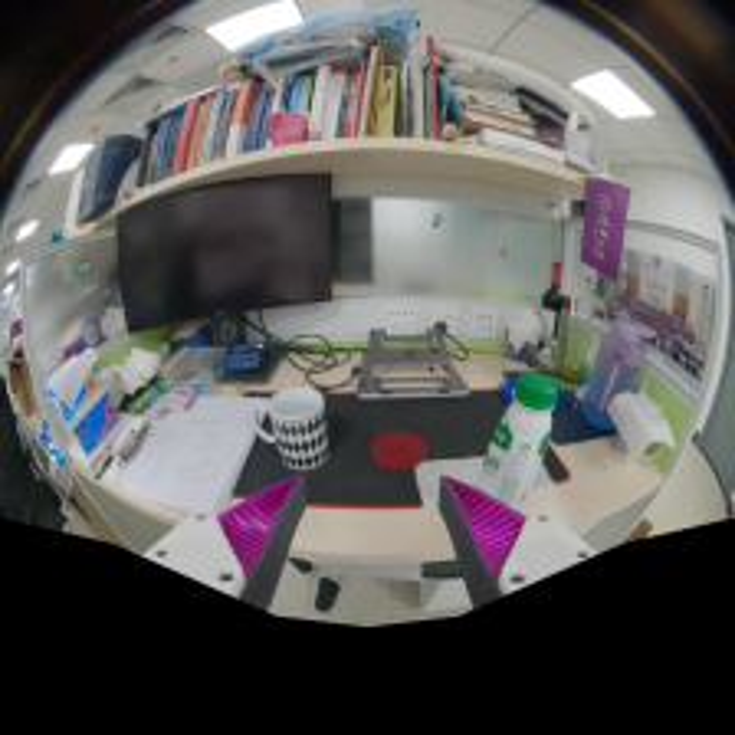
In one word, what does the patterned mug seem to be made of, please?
Ceramic
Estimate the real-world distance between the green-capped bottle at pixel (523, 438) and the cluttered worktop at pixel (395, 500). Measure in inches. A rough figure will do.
8
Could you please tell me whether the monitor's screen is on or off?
The monitor's screen appears to be off.
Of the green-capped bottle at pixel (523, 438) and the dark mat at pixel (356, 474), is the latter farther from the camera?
Yes
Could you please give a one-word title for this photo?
Workspace
